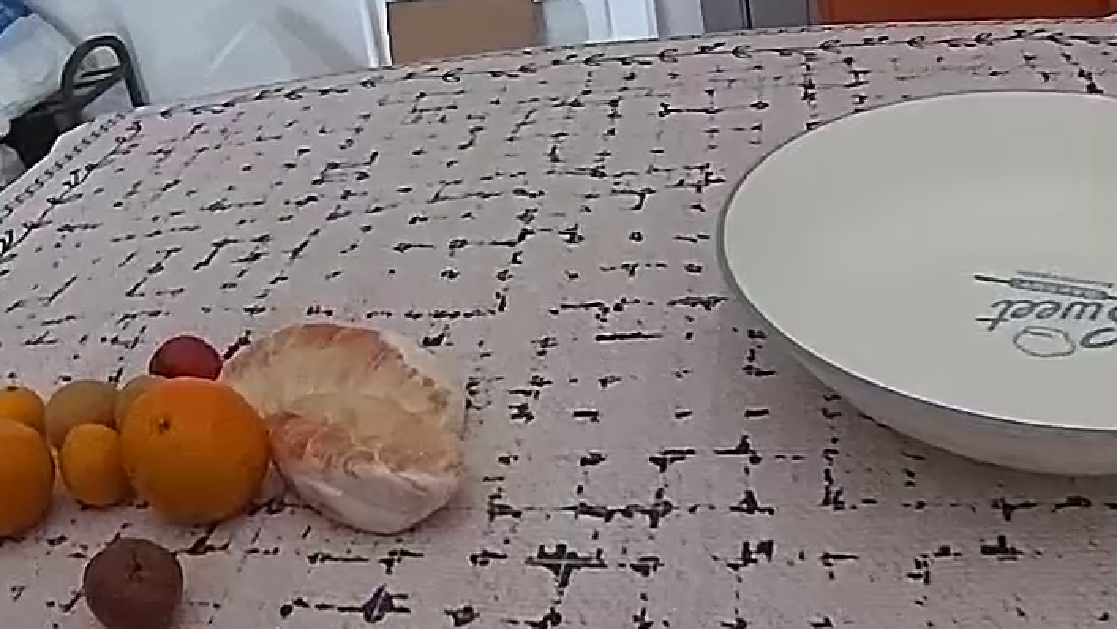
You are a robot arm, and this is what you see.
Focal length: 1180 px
**After a quarter turn to the left, which edge would the small orange fruit seen at (x=193, y=448) be closer to, the top or bottom?**
Bottom

**Which side of the frame should the arm head for if it wants to touch the small orange fruit seen at (x=193, y=448): right or left?**
Left

